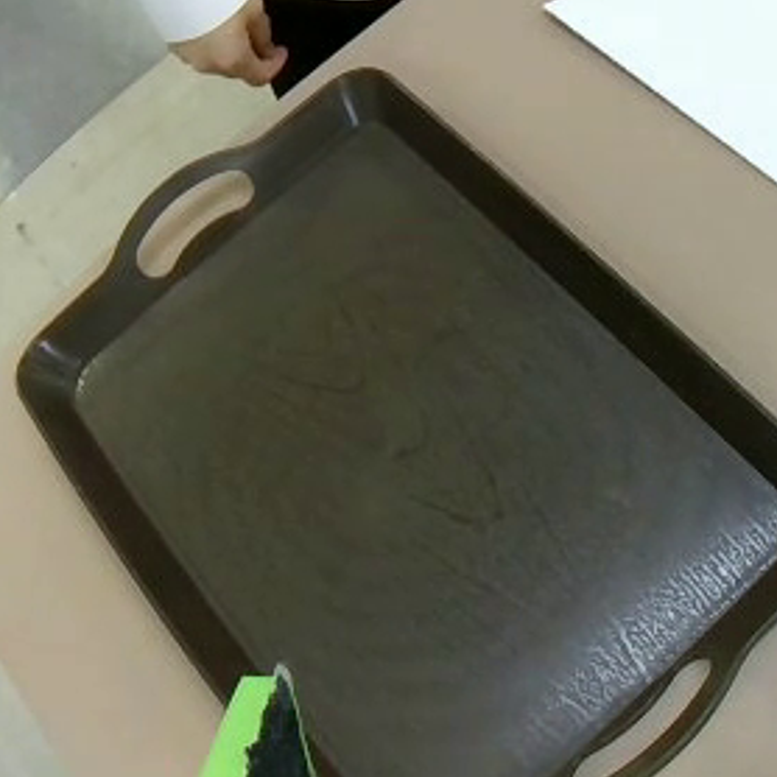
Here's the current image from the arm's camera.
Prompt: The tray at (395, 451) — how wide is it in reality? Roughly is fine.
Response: 29cm

